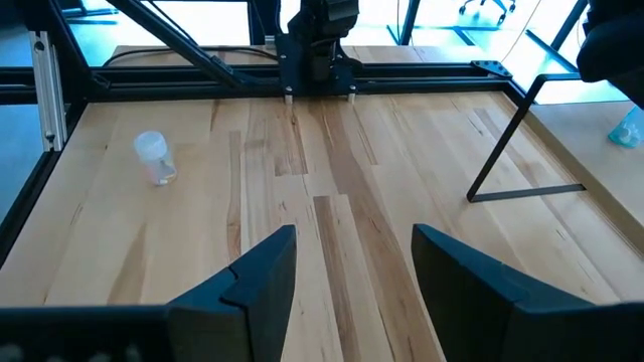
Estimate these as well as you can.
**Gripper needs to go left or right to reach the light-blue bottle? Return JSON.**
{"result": "right"}

